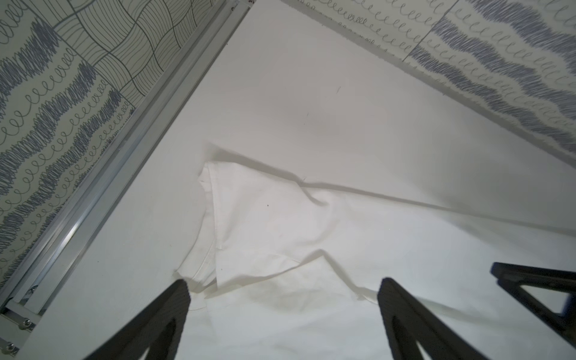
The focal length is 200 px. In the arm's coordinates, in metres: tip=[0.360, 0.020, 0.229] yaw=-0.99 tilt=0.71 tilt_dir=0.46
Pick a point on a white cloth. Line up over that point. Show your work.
White cloth: at (277, 224)
Spot straight below the gripper: (269, 246)
Error right in the image ≈ 0.011 m
Error up in the image ≈ 0.030 m
Image right, in the arm's axes = (cos(yaw), sin(yaw)) = (cos(-0.99), sin(-0.99)) = (0.549, -0.836)
Image up, in the arm's axes = (-sin(yaw), cos(yaw)) = (0.836, 0.549)
Move = error right × image right + error up × image up = 0.011 × (0.549, -0.836) + 0.030 × (0.836, 0.549) = (0.031, 0.007) m
Target = tip + move = (0.360, 0.020) + (0.031, 0.007) = (0.391, 0.027) m
Distance to move = √(0.031² + 0.007²) = 0.032 m
Lined up before the move (within 0.02 m)? 0.032 ≥ 0.02, so no
